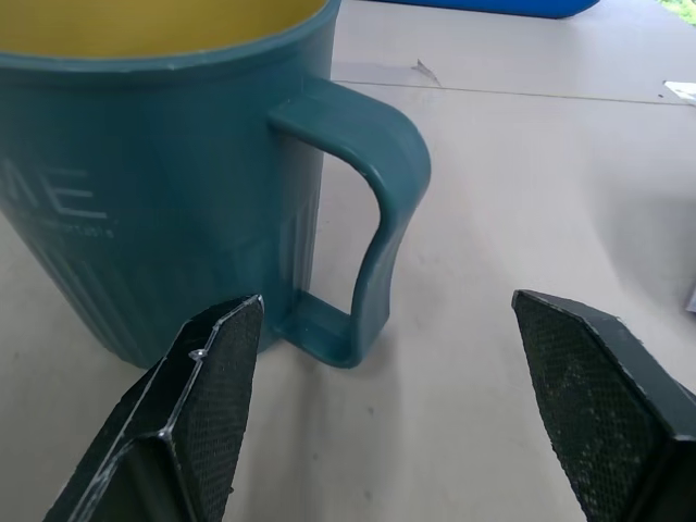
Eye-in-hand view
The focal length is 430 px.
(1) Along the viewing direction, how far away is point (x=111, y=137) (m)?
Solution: Roughly 0.068 m.
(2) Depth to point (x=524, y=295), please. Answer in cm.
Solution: Close to 9.3 cm.
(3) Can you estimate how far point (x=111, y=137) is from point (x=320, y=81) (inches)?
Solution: My estimate is 1.6 in.
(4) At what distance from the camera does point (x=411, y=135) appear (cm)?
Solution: Looks like 8.9 cm.
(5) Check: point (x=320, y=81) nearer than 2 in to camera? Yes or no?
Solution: No.
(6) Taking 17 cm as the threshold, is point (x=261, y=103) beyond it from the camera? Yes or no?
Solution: No.
